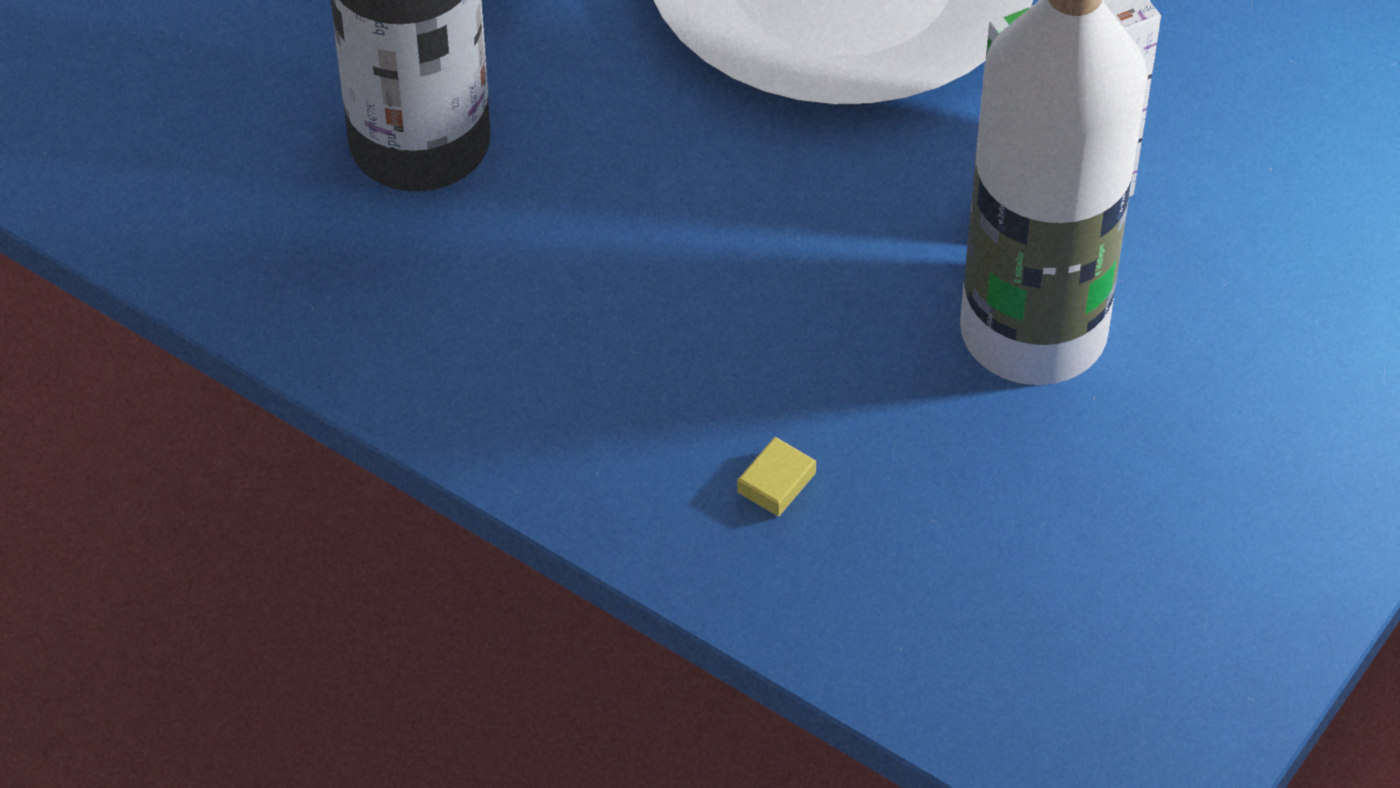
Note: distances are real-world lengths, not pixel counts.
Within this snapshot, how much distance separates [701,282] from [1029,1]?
29.1cm

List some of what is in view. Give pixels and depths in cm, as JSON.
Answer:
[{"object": "block", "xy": [776, 476], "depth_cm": 212.7}]

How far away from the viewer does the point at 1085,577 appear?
2.105 meters

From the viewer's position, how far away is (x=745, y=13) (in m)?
2.343

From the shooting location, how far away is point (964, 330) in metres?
2.194

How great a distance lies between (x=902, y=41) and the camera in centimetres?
233.0

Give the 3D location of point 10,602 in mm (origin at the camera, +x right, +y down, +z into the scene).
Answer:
(-584, 176, 3144)

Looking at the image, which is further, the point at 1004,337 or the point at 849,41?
the point at 849,41

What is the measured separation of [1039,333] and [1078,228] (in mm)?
98

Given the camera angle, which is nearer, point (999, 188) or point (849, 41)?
point (999, 188)

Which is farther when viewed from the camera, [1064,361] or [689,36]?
[689,36]

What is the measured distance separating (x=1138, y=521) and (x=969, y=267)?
6.91 inches

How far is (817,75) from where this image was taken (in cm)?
230.3

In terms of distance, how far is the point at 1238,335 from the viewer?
220.3cm

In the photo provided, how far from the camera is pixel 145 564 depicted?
10.386 feet

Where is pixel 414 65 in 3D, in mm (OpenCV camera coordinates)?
(-167, -192, 2170)

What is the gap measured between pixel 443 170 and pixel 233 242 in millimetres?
134

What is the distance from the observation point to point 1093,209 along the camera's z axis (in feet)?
6.736
